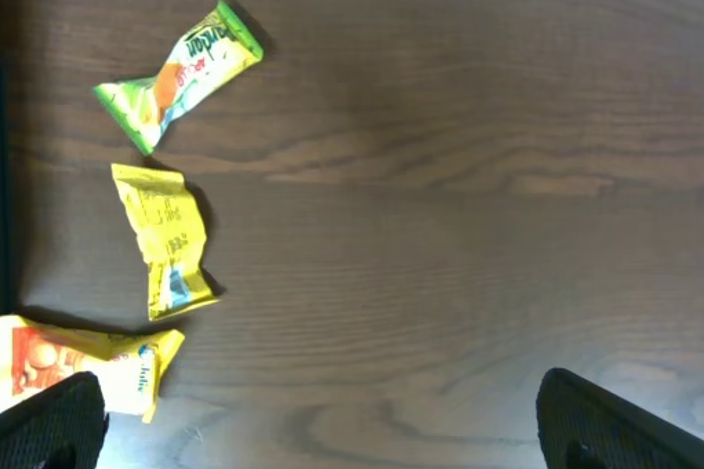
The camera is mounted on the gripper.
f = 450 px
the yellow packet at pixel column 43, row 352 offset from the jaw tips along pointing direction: 158mm
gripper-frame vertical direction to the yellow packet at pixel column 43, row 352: down
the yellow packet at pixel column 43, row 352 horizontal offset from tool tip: left: 175mm
